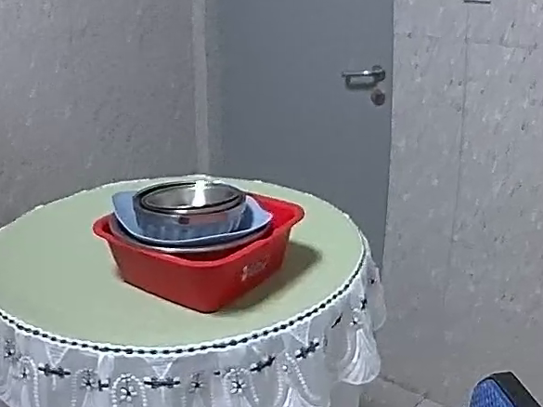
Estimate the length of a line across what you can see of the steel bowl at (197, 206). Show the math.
Actual span ≈ 15.3 cm
Edges: (134, 214), (246, 201)
Apparent span = √((246 − 134)² + (214 − 201)²) = 113 px
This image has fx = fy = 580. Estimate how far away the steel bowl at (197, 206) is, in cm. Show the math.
Depth = focal length × actual span ÷ apparent span = 580 × 15.3 ÷ 113 = 78.5 cm
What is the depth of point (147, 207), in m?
0.789
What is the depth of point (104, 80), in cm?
215.8
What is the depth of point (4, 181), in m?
1.941
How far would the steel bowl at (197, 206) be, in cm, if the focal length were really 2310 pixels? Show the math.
Depth = focal length × actual span ÷ apparent span = 2310 × 15.3 ÷ 113 = 312.8 cm
